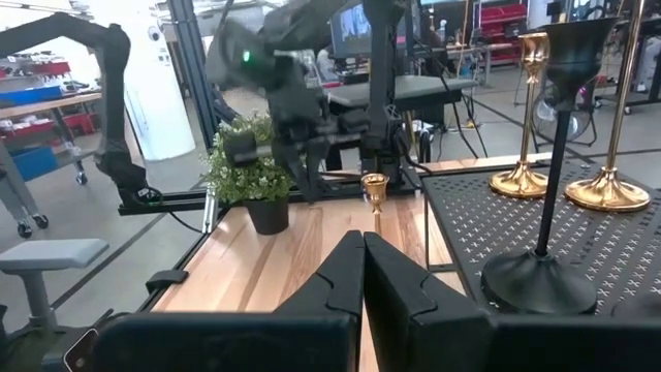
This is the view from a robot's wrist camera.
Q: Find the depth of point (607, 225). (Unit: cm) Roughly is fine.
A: I'd estimate 30 cm.
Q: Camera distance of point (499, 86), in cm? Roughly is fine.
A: 498 cm.
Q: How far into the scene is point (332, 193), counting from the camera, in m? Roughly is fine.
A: Roughly 0.74 m.
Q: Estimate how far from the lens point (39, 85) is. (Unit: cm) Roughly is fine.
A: Roughly 344 cm from the viewpoint.
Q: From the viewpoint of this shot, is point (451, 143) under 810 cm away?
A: Yes
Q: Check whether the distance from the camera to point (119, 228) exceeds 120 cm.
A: Yes
